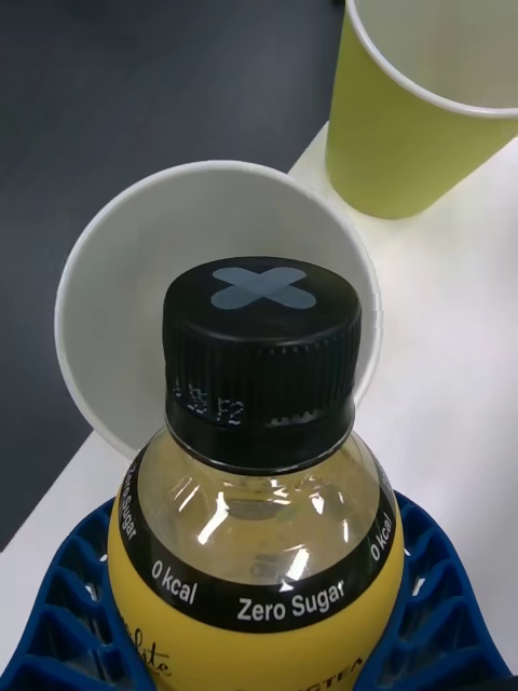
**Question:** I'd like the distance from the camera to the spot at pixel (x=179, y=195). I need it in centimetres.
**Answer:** 30.3 centimetres, roughly.

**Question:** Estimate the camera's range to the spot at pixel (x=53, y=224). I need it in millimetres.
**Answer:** Roughly 1192 millimetres.

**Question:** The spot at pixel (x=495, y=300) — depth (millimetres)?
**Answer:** It's about 508 millimetres away.

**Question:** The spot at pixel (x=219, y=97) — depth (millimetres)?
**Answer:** 1150 millimetres or so.

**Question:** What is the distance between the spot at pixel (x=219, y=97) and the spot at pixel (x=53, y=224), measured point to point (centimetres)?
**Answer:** I'd say 58.0 centimetres.

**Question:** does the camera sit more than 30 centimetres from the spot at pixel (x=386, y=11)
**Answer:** yes

